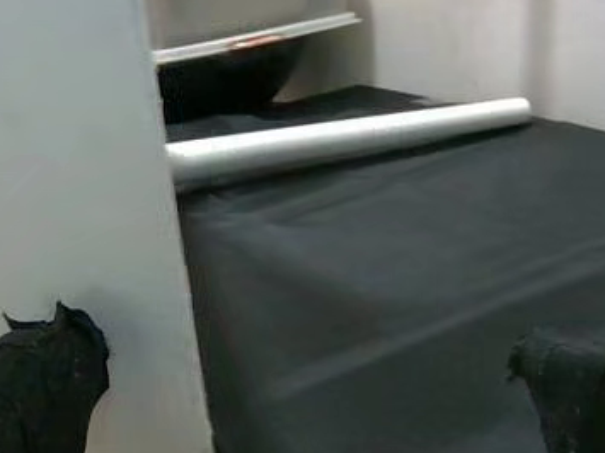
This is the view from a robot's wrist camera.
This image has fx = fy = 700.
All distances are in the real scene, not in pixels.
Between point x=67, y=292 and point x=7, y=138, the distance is 2 cm.
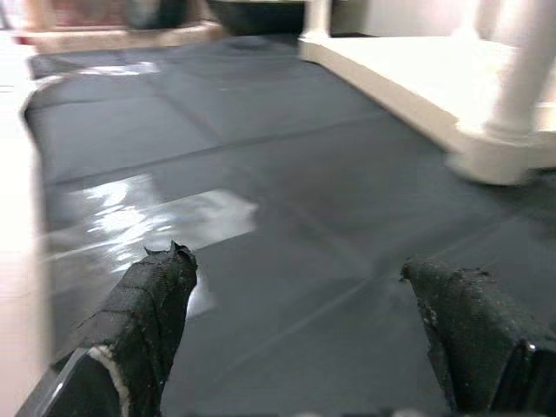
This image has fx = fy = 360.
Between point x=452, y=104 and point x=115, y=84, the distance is 45 cm.
